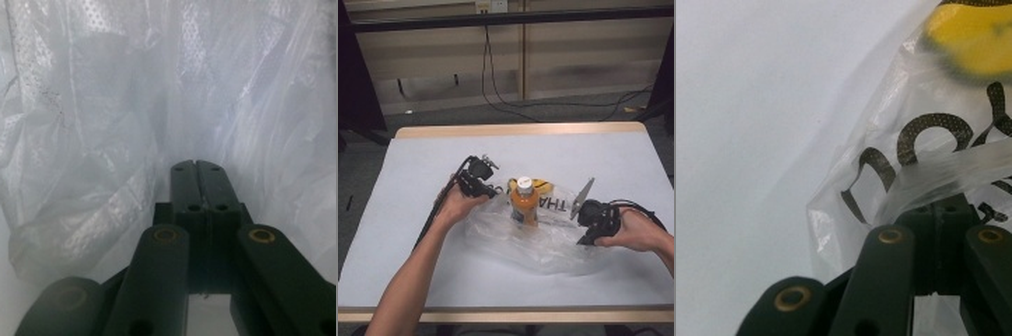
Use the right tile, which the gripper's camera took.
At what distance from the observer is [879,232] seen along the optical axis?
7.3 cm

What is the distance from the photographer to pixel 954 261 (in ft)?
0.244

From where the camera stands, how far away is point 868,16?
131 mm

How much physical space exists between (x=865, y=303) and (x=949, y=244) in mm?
32

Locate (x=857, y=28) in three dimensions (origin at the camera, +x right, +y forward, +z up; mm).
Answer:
(6, 133, 61)

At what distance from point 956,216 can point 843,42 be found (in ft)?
0.305

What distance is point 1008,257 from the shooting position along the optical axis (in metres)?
0.059

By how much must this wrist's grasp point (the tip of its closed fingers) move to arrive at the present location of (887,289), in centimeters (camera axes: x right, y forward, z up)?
(-2.0, -5.5, -1.5)

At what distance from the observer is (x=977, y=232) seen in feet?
0.224

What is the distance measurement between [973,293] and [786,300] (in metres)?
0.041

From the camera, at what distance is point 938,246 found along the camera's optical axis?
0.075m

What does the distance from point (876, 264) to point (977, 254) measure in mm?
22

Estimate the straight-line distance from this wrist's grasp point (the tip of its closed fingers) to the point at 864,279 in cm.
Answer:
5.9

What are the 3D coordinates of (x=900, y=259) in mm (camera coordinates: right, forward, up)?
(12, 63, -19)

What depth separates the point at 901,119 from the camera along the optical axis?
114 mm

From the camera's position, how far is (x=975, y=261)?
0.062 metres

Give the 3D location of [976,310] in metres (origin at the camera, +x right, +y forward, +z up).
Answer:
(0.030, 0.065, -0.032)

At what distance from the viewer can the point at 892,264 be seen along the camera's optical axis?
0.204 ft

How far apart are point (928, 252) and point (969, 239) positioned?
0.013 meters

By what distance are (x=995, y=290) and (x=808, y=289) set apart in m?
0.035
